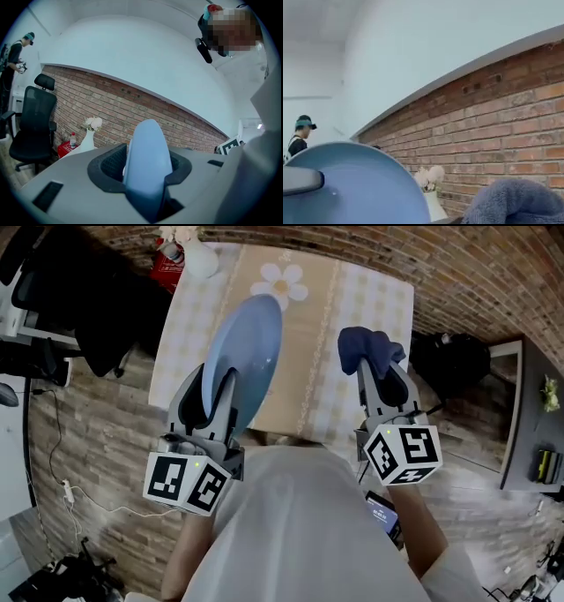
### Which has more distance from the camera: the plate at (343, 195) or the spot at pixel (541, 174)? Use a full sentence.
Seen from the camera, of the spot at pixel (541, 174) and the plate at (343, 195) the further one is the spot at pixel (541, 174).

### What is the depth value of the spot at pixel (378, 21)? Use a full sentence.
The depth of the spot at pixel (378, 21) is 1540 mm.

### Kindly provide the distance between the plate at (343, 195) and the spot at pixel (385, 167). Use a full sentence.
From the plate at (343, 195) to the spot at pixel (385, 167) it is 80 mm.

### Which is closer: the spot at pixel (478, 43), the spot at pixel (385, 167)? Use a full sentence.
Comparing the spot at pixel (478, 43) with the spot at pixel (385, 167), the nearer to the camera is the spot at pixel (385, 167).

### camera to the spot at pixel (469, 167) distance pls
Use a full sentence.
From the lens, the spot at pixel (469, 167) is about 773 mm away.

